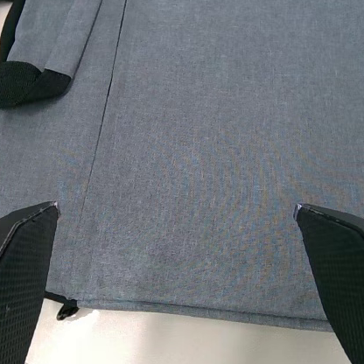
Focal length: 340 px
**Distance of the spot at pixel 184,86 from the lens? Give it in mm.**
Approximately 210 millimetres.

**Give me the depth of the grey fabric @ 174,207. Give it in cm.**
Somewhere near 17.9 centimetres.

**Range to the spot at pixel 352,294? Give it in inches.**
Maybe 3.2 inches.

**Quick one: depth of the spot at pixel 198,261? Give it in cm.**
That's 16.8 centimetres.

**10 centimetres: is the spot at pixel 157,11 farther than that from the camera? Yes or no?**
yes

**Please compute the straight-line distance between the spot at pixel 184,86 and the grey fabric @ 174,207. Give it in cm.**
Just about 7.8 centimetres.

